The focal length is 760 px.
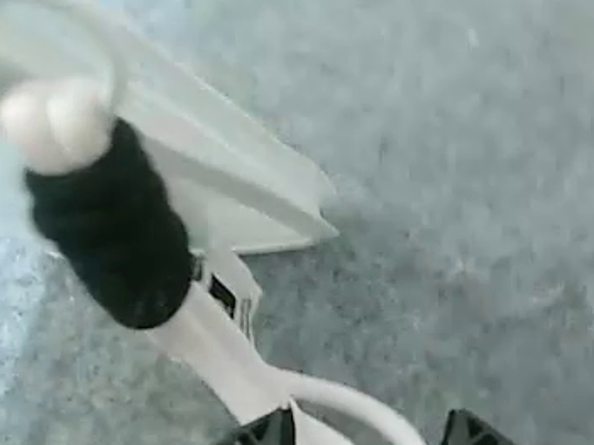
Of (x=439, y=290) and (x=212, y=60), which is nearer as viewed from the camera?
(x=439, y=290)

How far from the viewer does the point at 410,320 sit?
236 millimetres

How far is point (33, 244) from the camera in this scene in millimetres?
304

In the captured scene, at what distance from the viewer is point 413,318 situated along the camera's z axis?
0.775 ft

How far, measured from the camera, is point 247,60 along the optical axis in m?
0.338

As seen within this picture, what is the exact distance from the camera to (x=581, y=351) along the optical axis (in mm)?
213

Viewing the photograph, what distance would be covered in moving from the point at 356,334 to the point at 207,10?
0.195m

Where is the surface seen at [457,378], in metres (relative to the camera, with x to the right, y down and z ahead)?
(0.047, 0.046, 0.220)

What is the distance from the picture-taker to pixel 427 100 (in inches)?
11.55

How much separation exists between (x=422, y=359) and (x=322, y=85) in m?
0.134

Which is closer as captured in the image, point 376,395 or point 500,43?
point 376,395

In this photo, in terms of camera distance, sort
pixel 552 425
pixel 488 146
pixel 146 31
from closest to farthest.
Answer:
1. pixel 552 425
2. pixel 488 146
3. pixel 146 31

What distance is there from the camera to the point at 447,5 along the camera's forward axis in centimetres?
32.4

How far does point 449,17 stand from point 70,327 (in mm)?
193

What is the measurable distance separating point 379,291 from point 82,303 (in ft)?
0.358

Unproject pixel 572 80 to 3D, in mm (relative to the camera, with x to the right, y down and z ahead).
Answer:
(102, -52, 279)

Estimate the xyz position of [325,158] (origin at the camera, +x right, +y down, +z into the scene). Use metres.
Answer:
(0.011, -0.024, 0.289)

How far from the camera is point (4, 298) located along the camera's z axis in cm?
29.1

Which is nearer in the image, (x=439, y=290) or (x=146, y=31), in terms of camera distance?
(x=439, y=290)

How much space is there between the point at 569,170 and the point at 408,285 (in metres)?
0.069

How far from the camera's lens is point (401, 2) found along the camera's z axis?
1.097 ft

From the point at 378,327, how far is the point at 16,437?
12.3 centimetres

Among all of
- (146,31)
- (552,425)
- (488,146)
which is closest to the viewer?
(552,425)
